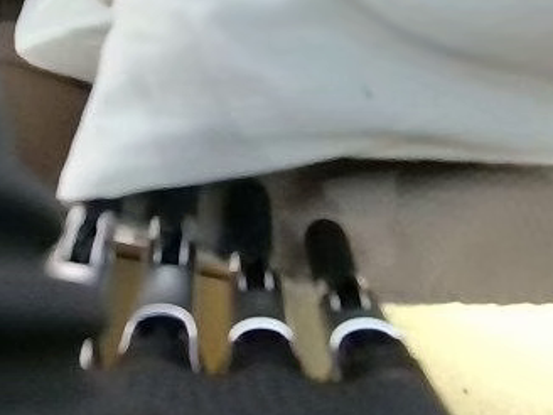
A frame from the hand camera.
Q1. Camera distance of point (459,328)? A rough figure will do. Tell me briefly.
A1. It's about 58 cm away.

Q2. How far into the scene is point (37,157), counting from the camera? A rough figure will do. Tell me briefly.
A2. It's about 65 cm away.

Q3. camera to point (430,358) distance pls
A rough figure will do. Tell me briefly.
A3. 59 cm.

